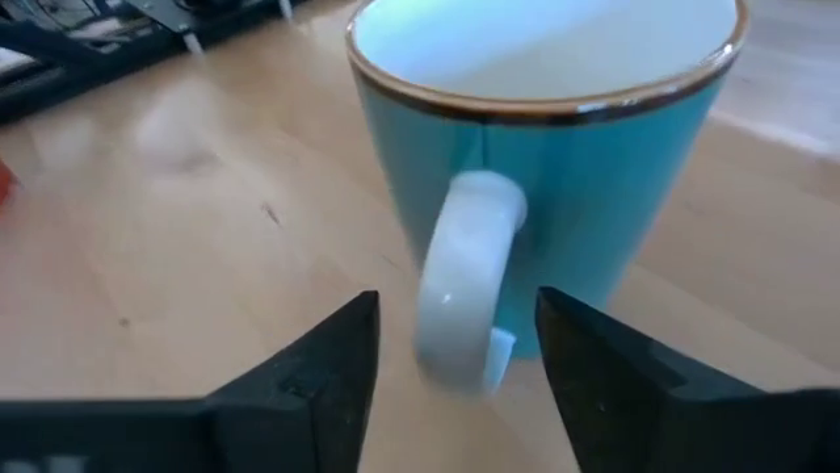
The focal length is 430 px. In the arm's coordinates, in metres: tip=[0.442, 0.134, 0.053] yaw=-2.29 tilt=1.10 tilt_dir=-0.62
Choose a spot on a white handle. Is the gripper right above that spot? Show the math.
White handle: pixel (462, 284)
Where the gripper would land: (461, 311)
Error right in the image ≈ 0.003 m
Error up in the image ≈ -0.009 m (measured in the arm's xy plane; from this camera angle, the point appears above the landing spot)
Image right, in the arm's axes = (cos(yaw), sin(yaw)) = (cos(-2.29), sin(-2.29)) = (-0.659, -0.752)
Image up, in the arm's axes = (-sin(yaw), cos(yaw)) = (0.752, -0.659)
Move = error right × image right + error up × image up = 0.003 × (-0.659, -0.752) + (-0.009) × (0.752, -0.659) = (-0.009, 0.004) m
New position = tip + move = (0.442, 0.134) + (-0.009, 0.004) = (0.433, 0.138) m
Distance to move = √((-0.009)² + 0.004²) = 0.010 m
Lined up (within 0.02 m)? 0.010 < 0.02, so yes
